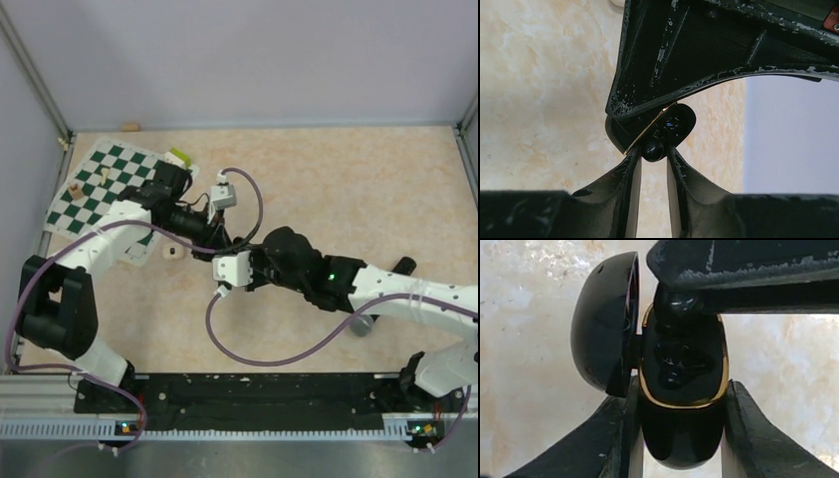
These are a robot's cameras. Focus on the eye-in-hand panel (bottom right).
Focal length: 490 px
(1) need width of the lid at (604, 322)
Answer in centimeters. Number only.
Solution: 1.5
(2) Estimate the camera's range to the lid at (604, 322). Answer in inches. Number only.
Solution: 4.5
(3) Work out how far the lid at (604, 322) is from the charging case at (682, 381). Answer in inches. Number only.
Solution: 0.9
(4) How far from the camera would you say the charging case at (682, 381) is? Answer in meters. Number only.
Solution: 0.117
